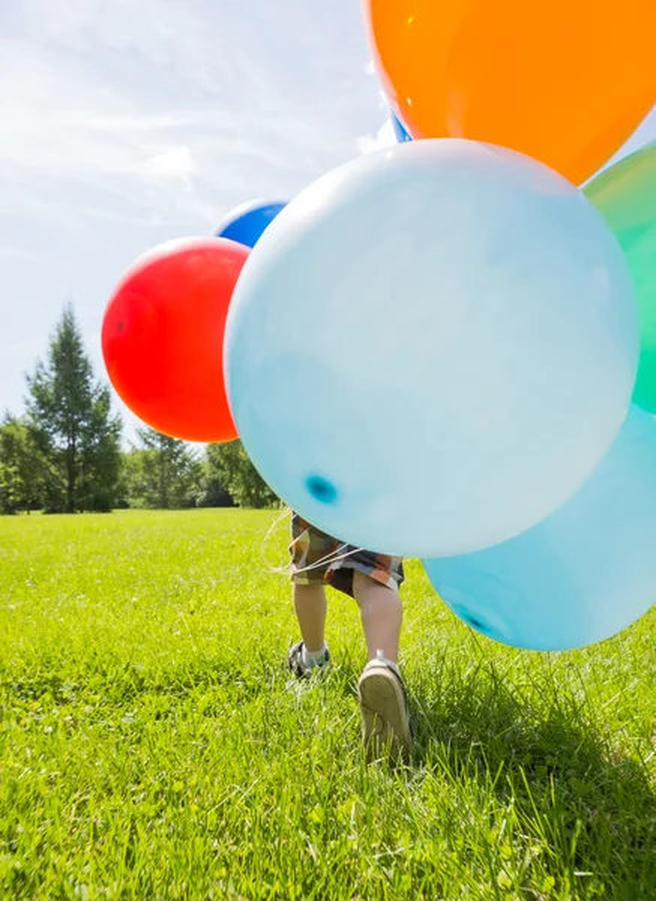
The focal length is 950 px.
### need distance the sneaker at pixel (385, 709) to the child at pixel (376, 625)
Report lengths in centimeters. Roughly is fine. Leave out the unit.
17

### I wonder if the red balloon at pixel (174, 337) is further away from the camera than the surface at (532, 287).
yes

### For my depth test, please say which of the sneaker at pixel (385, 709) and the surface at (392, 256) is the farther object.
sneaker at pixel (385, 709)

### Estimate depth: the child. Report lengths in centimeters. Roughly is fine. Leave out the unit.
149

